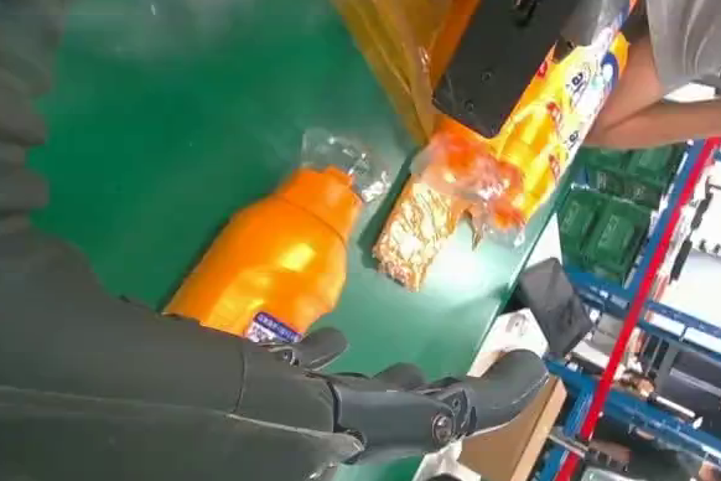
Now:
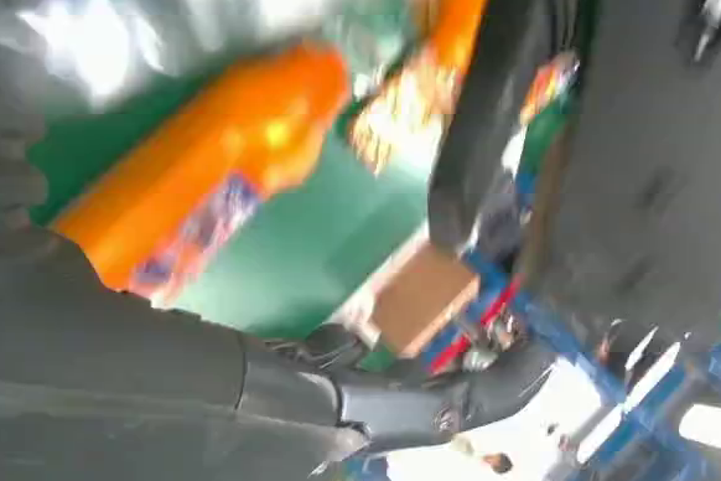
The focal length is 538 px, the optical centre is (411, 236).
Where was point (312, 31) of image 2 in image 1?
[312, 161]
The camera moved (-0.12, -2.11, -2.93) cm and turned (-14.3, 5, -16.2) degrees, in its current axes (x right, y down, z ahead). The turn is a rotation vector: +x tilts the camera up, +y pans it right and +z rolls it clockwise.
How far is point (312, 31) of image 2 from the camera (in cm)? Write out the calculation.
In image 1: (312, 161)
Lens distortion: small
Without the rotation = (312, 161) rotated by (14.3, -5, 16.2) degrees = (301, -20)
Disparity in y = -20 − 31 = -51 px
Pixels from centre = -20 − 236 = -256 px
Depth = (focal length × move down − pixels from centre × move ahead) ÷ disparity = (538 × (-2.11) − (-256) × (-2.93)) ÷ (-51) = (-1135.18 − 750.08) ÷ (-51) = -1885.26 ÷ (-51) = 37.0 cm
